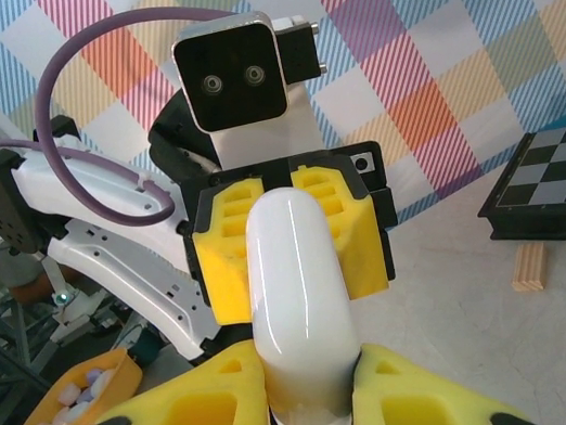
From this vantage point, how far off is the spot at [148, 163]? Roughly is fine. Reply in plain English. -> Along the camera's viewing axis, the spot at [148, 163] is 75 centimeters out.
Which is farther out, the spot at [399, 81] or the spot at [165, 304]? Reply in plain English. -> Of the spot at [399, 81] and the spot at [165, 304], the camera is farther from the spot at [399, 81].
Quick check: how far is the spot at [148, 163] from the spot at [165, 304]? Roughly is fine. Reply in plain English. -> The spot at [148, 163] and the spot at [165, 304] are 36 centimeters apart.
What's farther from the viewpoint: the spot at [492, 152] or the spot at [323, 319]? Reply in plain English. -> Measured from the camera, the farther of the spot at [492, 152] and the spot at [323, 319] is the spot at [492, 152].
What's the depth to the spot at [142, 80]? Roughly is fine. Reply in plain English. -> The distance from the camera to the spot at [142, 80] comes out to 69 centimeters.
What depth would a depth sensor at the camera report for the spot at [465, 316]? Roughly is fine. Reply in plain English. -> The camera sees the spot at [465, 316] at a depth of 47 centimeters.
